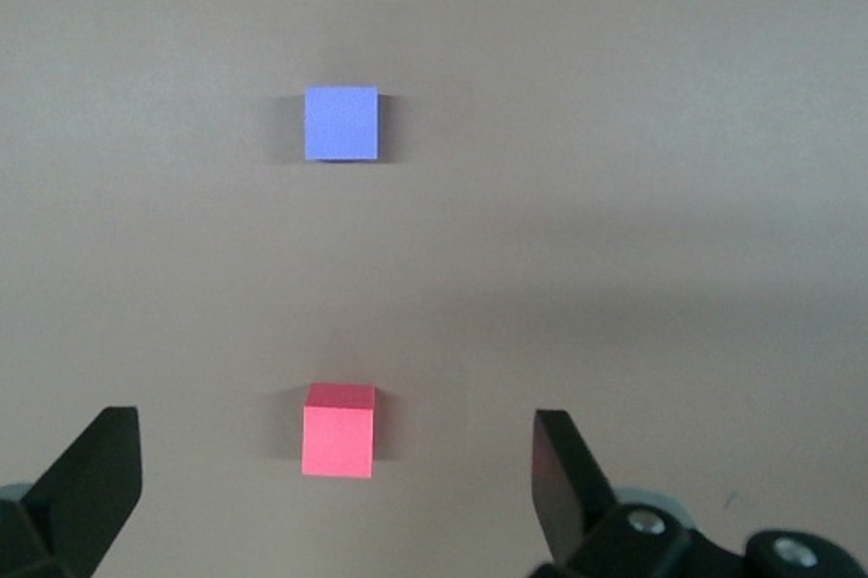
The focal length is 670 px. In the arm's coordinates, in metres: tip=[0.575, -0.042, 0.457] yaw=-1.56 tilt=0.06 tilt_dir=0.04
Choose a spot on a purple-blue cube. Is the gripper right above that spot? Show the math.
Purple-blue cube: at (340, 114)
Spot straight below the gripper: (369, 250)
Error right in the image ~ -0.021 m
Error up in the image ~ 0.120 m
Image right, in the arm's axes = (cos(yaw), sin(yaw)) = (cos(-1.56), sin(-1.56)) = (0.011, -1.000)
Image up, in the arm's axes = (-sin(yaw), cos(yaw)) = (1.000, 0.011)
Move = error right * image right + error up * image up = -0.021 * (0.011, -1.000) + 0.120 * (1.000, 0.011) = (0.120, 0.022) m
Goal = tip + move = (0.575, -0.042) + (0.120, 0.022) = (0.695, -0.020) m
Distance to move = sqrt(0.120**2 + 0.022**2) = 0.122 m
Lined up (within 0.02 m)? 0.122 >= 0.02, so no
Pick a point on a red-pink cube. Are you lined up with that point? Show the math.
Red-pink cube: at (335, 408)
Spot straight below the gripper: (369, 250)
Error right in the image ~ -0.030 m
Error up in the image ~ -0.132 m
Image right, in the arm's axes = (cos(yaw), sin(yaw)) = (cos(-1.56), sin(-1.56)) = (0.011, -1.000)
Image up, in the arm's axes = (-sin(yaw), cos(yaw)) = (1.000, 0.011)
Move = error right * image right + error up * image up = -0.030 * (0.011, -1.000) + (-0.132) * (1.000, 0.011) = (-0.132, 0.029) m
Goal = tip + move = (0.575, -0.042) + (-0.132, 0.029) = (0.443, -0.013) m
Distance to move = sqrt((-0.132)**2 + 0.029**2) = 0.135 m
Lined up (within 0.02 m)? 0.135 >= 0.02, so no
